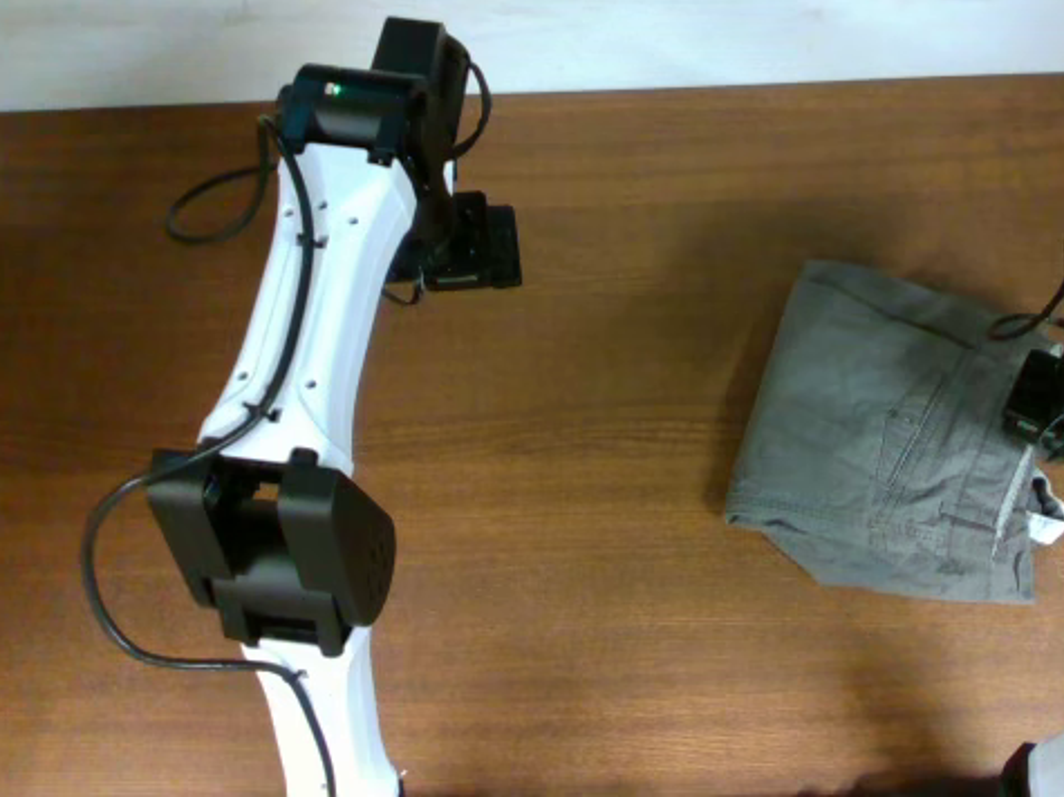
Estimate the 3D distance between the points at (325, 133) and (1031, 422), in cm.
56.0
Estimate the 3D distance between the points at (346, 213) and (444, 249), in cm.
17.9
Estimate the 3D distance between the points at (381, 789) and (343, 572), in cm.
24.1
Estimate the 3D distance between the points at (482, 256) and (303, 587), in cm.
29.9
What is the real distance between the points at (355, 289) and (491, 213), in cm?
25.8
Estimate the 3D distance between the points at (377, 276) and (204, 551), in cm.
16.9
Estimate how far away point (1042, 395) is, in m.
0.809
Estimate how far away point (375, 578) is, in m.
0.552
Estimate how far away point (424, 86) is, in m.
0.585
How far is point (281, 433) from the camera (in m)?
0.493
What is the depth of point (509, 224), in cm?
76.6
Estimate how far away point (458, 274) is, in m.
0.732
